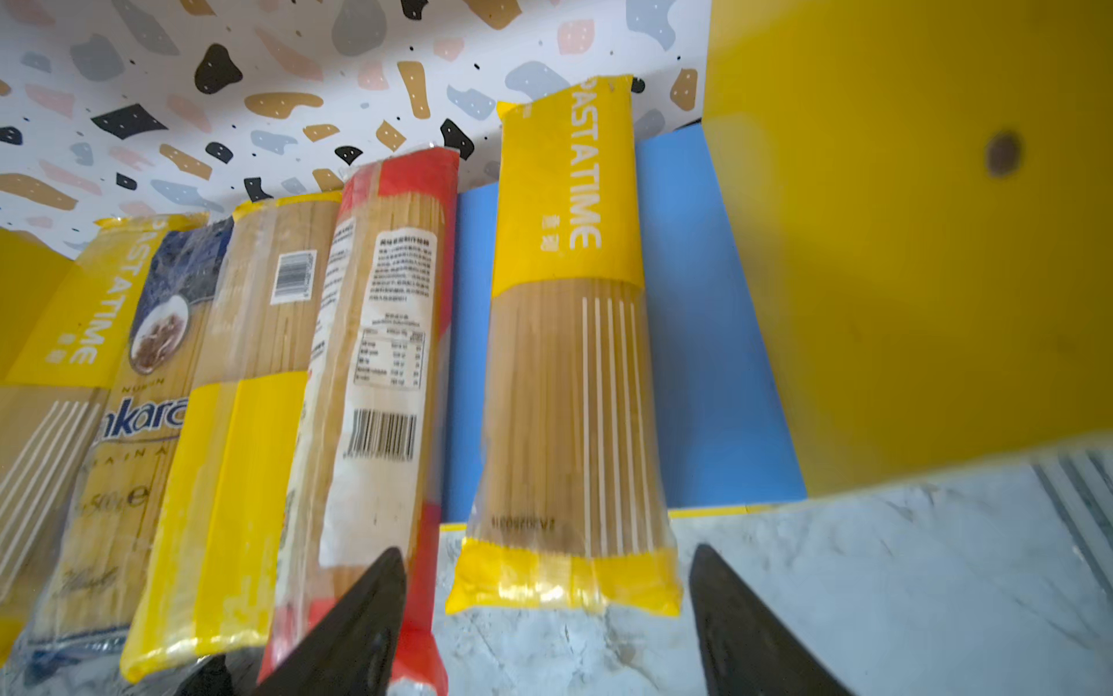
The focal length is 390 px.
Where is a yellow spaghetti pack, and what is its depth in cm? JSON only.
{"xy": [570, 535], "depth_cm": 14.2}
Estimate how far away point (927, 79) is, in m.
0.065
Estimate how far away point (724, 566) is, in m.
0.084
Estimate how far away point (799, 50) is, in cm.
10.6
